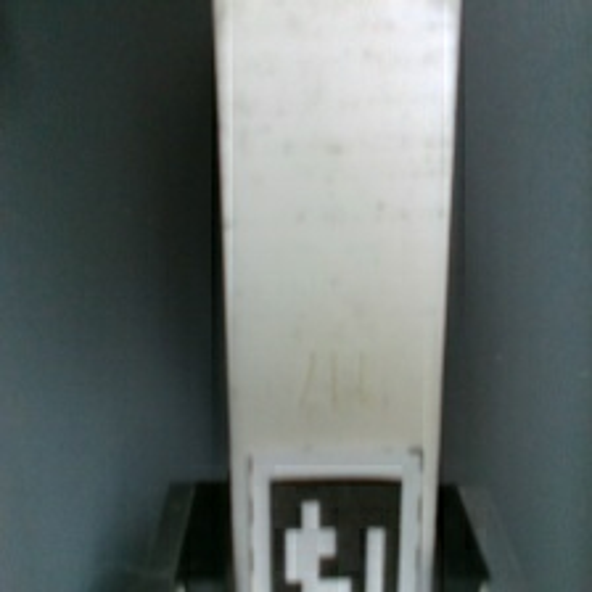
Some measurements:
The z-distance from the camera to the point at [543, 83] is eight centimetres.
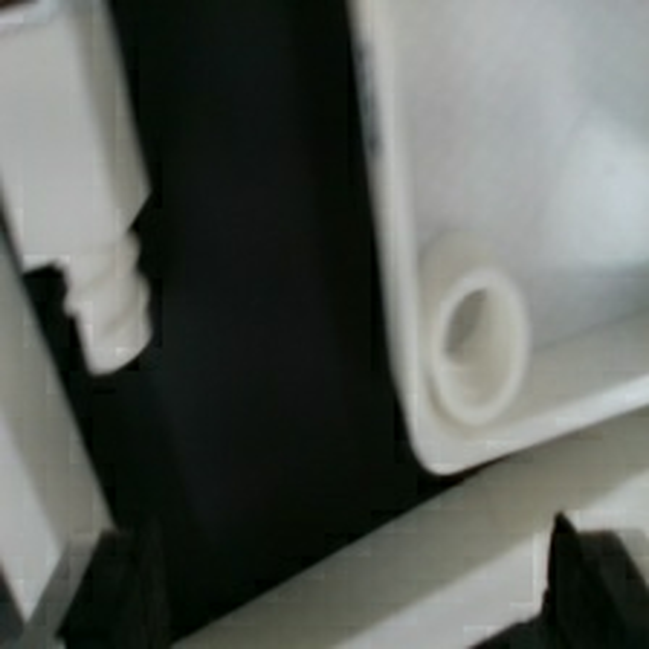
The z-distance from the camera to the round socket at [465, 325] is seventeen centimetres.
